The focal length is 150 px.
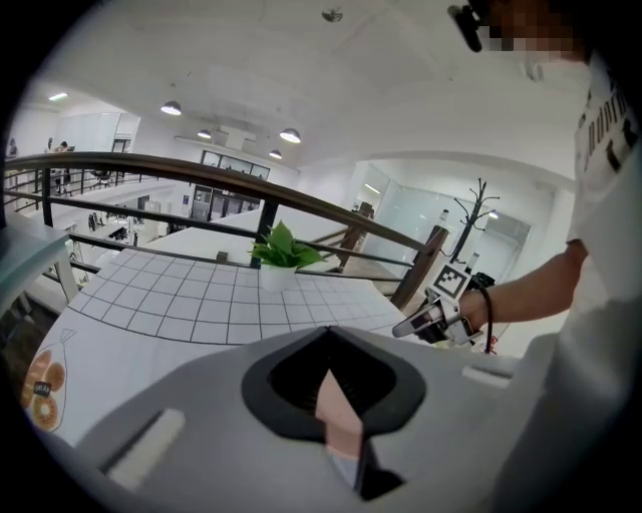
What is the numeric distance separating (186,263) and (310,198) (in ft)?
1.771

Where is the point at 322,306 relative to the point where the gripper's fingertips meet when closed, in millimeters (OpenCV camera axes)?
(-8, 107, 334)

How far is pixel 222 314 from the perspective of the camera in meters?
0.281

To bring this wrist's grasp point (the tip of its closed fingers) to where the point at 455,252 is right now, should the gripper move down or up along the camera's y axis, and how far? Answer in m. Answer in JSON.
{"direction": "up", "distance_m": 0.059}

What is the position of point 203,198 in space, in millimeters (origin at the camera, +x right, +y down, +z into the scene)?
(-5568, -2565, 5700)

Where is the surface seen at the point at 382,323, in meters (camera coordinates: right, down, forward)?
(0.201, 0.234, 0.458)

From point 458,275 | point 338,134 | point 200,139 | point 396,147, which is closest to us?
point 458,275

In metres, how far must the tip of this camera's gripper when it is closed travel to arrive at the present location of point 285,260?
0.274

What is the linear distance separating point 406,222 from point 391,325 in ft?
12.968

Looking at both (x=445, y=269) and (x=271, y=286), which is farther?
(x=271, y=286)

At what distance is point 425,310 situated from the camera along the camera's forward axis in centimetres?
25.9

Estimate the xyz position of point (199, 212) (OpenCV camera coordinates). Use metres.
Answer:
(-5.801, -1.924, 5.776)

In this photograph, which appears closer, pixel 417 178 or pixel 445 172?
pixel 445 172

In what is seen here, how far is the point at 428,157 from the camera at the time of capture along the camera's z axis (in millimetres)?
1580

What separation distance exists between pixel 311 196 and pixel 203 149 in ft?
24.968

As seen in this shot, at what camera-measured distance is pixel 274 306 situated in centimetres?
37.1

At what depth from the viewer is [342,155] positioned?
314.2cm

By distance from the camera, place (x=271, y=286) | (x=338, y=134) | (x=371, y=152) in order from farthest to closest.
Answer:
(x=338, y=134)
(x=371, y=152)
(x=271, y=286)

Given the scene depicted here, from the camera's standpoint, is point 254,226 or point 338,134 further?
point 338,134

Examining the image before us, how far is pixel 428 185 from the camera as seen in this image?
10.205 ft

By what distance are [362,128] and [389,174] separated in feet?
5.288

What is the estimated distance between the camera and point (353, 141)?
108.49 inches

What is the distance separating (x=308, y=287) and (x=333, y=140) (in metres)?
4.278

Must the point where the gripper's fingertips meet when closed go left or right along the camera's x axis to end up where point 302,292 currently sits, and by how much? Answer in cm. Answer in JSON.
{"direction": "left", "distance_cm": 7.3}

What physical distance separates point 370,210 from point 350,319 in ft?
8.109

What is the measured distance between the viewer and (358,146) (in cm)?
260.9

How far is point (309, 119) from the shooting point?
11.094 ft
